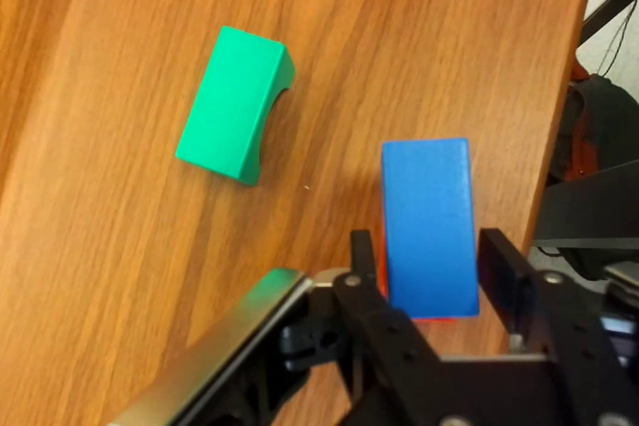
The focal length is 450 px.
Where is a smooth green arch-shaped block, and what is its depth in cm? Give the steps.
Position in the image: (235, 104)
Edge pixels: (214, 172), (262, 37)
Size in pixels = sqrt((262 - 214)**2 + (172 - 37)**2) = 143 px
Physical size ~ 6.1 cm
Depth = focal length * physical size / size in pixels = 450 * 6.1 / 143 = 19.2 cm
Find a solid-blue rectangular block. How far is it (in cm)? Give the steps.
Position in the image: (430, 228)
Edge pixels: (425, 140), (434, 318)
Size in pixels = sqrt((434 - 425)**2 + (318 - 140)**2) = 178 px
Physical size ~ 6.1 cm
Depth = focal length * physical size / size in pixels = 450 * 6.1 / 178 = 15.4 cm
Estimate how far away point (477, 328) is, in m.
0.203
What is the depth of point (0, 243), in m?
0.216
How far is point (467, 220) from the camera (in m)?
0.153
